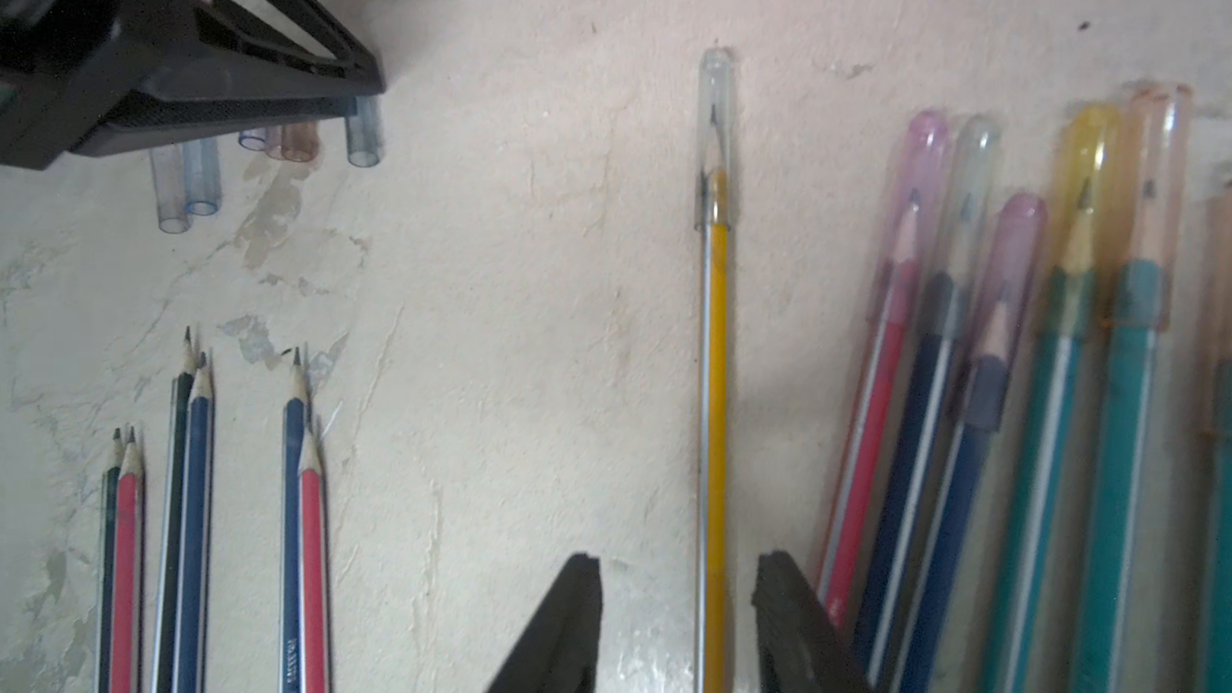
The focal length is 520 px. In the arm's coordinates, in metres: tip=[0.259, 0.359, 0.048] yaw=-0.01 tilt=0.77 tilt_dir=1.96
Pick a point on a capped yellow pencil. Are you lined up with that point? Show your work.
Capped yellow pencil: pixel (717, 441)
Spot straight below the gripper: (723, 559)
Offset right in the image ~ -0.001 m
Offset up in the image ~ 0.025 m
Image right, in the arm's axes = (cos(yaw), sin(yaw)) = (cos(-0.01), sin(-0.01)) = (1.000, -0.010)
Image up, in the arm's axes = (-sin(yaw), cos(yaw)) = (0.010, 1.000)
Move = offset right * image right + offset up * image up = -0.001 * (1.000, -0.010) + 0.025 * (0.010, 1.000) = (-0.001, 0.025) m
Target = tip + move = (0.259, 0.359) + (-0.001, 0.025) = (0.258, 0.384) m
Distance to move = sqrt((-0.001)**2 + 0.025**2) = 0.025 m
Lined up (within 0.02 m)? 0.025 >= 0.02, so no
